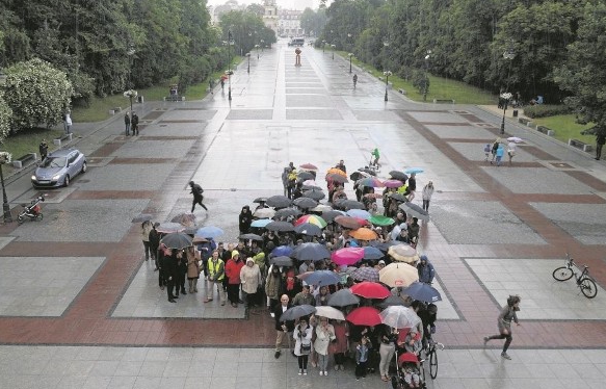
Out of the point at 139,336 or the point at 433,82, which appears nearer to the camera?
the point at 139,336

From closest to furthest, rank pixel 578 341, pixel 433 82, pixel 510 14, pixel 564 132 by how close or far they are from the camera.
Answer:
pixel 578 341, pixel 564 132, pixel 510 14, pixel 433 82

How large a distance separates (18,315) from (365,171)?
12592 mm

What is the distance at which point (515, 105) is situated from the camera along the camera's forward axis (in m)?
47.4

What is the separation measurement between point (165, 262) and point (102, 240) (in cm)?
553

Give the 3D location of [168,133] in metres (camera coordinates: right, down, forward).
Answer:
(-8.77, -3.98, 35.47)

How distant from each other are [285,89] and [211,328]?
47.1 m

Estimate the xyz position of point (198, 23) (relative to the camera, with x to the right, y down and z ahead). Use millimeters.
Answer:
(-13916, -22692, 71711)

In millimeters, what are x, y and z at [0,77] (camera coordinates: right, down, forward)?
(-10985, -4250, 19794)

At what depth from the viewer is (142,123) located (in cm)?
3924

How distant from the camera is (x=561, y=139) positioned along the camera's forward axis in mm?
34331

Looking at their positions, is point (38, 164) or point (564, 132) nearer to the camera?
point (38, 164)

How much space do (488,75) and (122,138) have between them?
3468cm

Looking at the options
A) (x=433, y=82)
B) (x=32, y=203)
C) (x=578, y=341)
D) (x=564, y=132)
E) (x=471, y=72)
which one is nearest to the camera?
(x=578, y=341)

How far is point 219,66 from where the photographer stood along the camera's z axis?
261 ft

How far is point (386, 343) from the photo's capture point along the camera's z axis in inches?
412

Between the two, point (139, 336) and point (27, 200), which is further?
point (27, 200)

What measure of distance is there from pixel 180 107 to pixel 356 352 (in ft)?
126

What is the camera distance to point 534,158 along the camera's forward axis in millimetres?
29885

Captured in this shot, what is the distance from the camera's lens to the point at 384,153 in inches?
1199

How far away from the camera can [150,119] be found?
4080 cm

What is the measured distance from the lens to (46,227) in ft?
62.8

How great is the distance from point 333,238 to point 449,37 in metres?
53.0
